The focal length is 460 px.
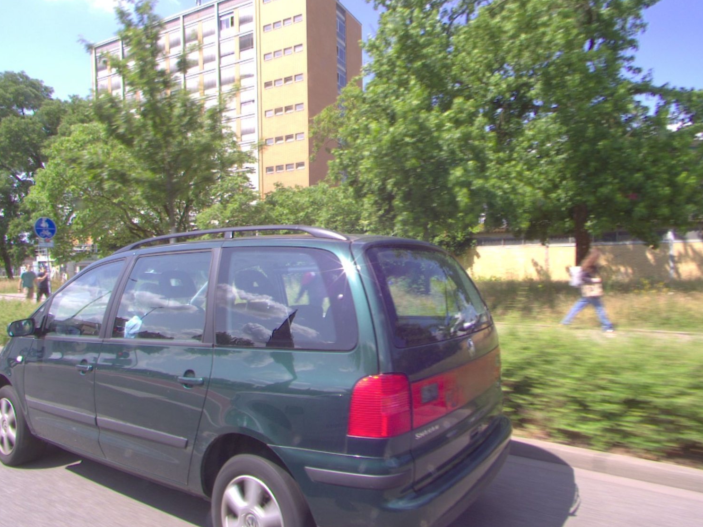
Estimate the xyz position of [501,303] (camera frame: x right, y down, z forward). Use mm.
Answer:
(936, 237, 2849)

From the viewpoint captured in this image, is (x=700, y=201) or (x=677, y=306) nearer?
(x=677, y=306)

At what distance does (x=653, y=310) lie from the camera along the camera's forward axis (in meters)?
9.99

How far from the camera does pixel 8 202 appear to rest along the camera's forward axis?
44349 mm

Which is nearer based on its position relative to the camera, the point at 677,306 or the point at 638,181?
the point at 677,306

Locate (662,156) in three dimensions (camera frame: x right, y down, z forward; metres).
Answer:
(7.71, -2.55, 11.34)

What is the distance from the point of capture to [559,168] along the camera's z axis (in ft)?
38.9

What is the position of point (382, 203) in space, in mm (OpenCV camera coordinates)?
(860, -1592, 12704)

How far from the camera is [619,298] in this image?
11.5 meters

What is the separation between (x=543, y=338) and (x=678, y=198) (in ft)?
31.9

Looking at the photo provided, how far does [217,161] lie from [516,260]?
61.9 feet

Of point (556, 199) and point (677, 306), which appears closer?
point (677, 306)

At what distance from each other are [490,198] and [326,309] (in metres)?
10.3

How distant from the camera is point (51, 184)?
705 inches

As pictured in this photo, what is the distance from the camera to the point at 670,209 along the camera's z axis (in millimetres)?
11632

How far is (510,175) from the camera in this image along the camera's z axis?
12.4 meters

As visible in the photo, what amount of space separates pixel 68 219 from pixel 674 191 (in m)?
20.3

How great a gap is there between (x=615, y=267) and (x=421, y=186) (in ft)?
51.0

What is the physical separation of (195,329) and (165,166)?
5.60 m

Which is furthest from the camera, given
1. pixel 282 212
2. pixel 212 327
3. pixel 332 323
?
pixel 282 212

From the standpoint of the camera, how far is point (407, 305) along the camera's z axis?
190cm

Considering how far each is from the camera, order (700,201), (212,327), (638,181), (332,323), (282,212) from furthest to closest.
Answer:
1. (282,212)
2. (700,201)
3. (638,181)
4. (212,327)
5. (332,323)

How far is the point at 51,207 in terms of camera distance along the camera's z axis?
17766 mm
